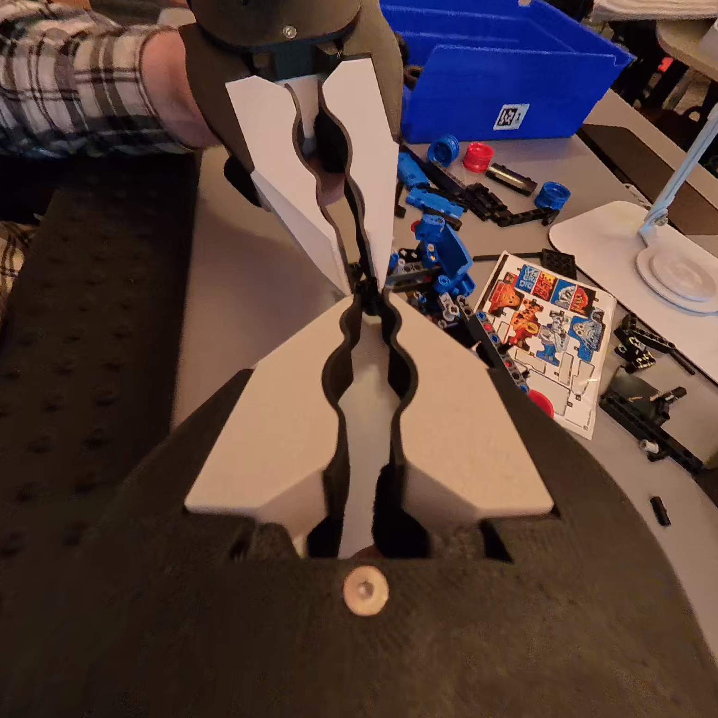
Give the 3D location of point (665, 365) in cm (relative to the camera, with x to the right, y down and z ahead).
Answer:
(24.9, 0.3, 29.6)

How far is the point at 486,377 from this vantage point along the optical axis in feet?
0.300

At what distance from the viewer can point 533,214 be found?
37.2cm

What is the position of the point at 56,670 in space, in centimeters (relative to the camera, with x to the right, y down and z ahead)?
(-3.6, 3.7, 4.9)

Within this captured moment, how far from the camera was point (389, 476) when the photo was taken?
222mm

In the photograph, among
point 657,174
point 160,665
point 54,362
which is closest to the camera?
point 160,665

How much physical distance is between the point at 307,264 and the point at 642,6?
34.2cm

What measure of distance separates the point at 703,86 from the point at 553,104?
2534 mm

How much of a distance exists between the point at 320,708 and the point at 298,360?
67mm

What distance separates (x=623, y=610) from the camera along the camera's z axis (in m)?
0.053

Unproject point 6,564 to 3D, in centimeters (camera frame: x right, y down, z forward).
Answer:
(-14.4, 8.2, 16.5)

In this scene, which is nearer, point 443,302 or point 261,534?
point 261,534

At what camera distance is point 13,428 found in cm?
19.1

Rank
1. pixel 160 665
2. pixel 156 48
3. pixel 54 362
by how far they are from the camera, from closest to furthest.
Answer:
pixel 160 665 → pixel 54 362 → pixel 156 48

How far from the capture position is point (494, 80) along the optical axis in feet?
1.259

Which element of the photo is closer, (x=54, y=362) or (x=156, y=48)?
(x=54, y=362)

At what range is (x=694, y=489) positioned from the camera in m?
0.242

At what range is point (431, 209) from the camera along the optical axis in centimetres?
35.4

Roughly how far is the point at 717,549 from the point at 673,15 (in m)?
0.370

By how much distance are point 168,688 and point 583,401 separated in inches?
11.28

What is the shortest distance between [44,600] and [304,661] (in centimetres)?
17.5

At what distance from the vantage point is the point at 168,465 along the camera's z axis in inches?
2.86

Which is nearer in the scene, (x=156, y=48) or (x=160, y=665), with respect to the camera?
(x=160, y=665)
